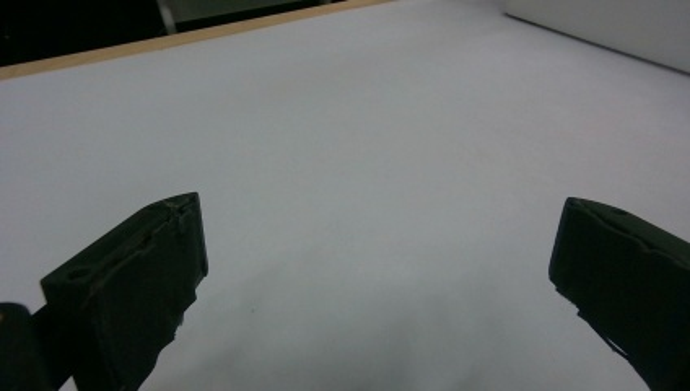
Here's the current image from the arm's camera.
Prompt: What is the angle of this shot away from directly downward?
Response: 46 deg

